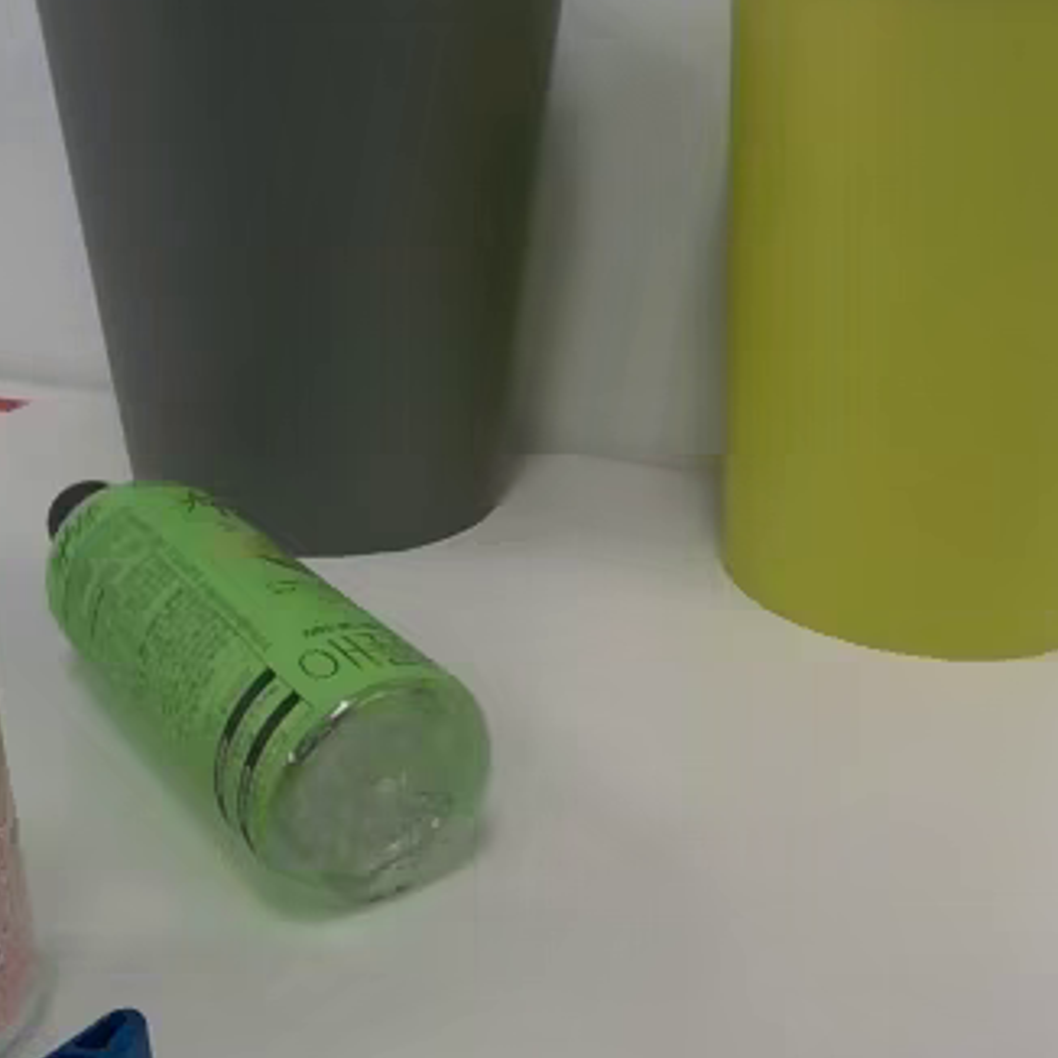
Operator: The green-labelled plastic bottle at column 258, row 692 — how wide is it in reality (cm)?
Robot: 6.8 cm.
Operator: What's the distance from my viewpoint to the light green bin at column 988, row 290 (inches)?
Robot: 15.7 in.
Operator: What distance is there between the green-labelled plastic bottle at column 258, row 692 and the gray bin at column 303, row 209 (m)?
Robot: 0.220 m.
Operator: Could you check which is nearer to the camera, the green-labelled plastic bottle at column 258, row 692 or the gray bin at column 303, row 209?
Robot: The green-labelled plastic bottle.
